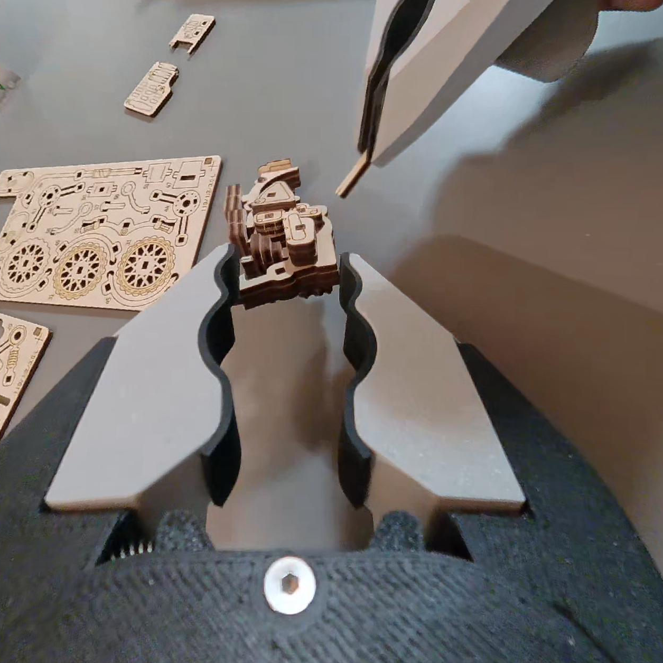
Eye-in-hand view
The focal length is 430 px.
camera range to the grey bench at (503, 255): 0.172 metres
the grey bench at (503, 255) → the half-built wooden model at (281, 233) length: 0.089 metres
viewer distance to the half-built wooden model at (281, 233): 0.145 metres
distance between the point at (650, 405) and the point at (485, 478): 0.109 metres
